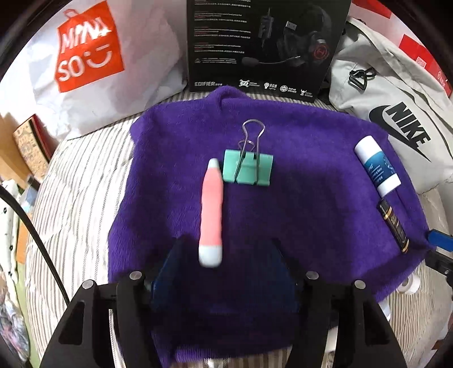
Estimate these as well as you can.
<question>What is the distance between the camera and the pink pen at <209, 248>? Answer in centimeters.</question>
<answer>11.5 centimeters or so.</answer>
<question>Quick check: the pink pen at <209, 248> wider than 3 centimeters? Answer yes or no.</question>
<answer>No</answer>
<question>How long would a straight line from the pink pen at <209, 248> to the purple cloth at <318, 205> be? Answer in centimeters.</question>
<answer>Looks like 10.8 centimeters.</answer>
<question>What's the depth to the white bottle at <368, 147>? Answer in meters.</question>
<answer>Approximately 0.155 meters.</answer>
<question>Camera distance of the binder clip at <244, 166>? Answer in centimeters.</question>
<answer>I'd say 14.5 centimeters.</answer>
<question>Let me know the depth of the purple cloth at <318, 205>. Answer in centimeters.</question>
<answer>Close to 14.7 centimeters.</answer>
